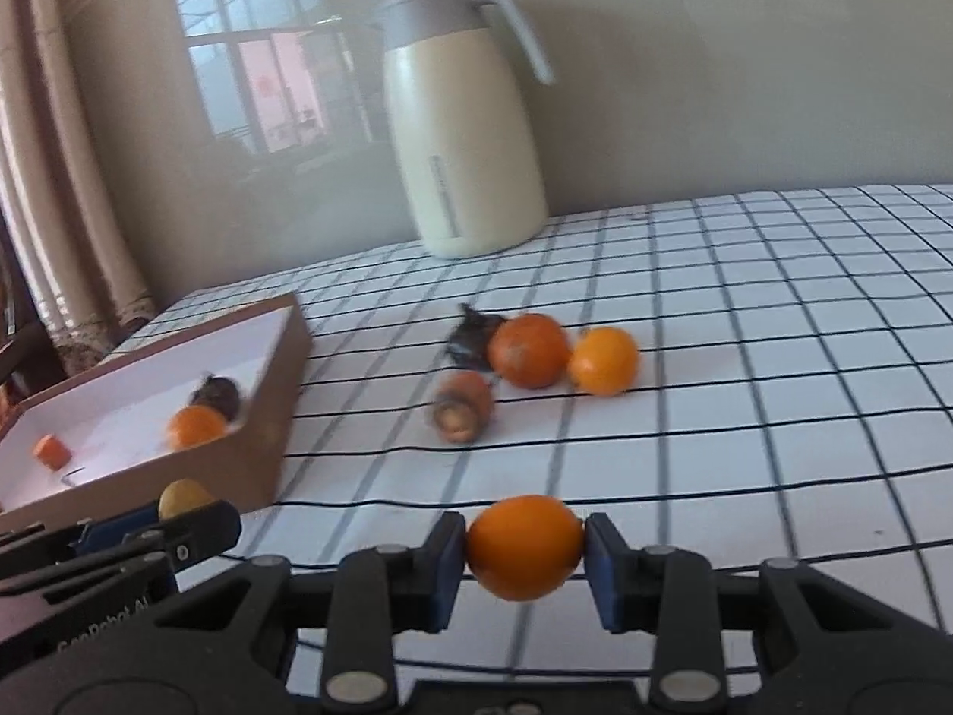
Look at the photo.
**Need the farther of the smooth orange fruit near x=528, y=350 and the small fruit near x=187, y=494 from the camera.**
the smooth orange fruit

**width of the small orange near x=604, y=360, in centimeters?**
3.3 cm

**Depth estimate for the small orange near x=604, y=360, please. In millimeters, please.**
275 mm

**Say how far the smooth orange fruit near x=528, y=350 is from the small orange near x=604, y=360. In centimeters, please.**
4.3 cm

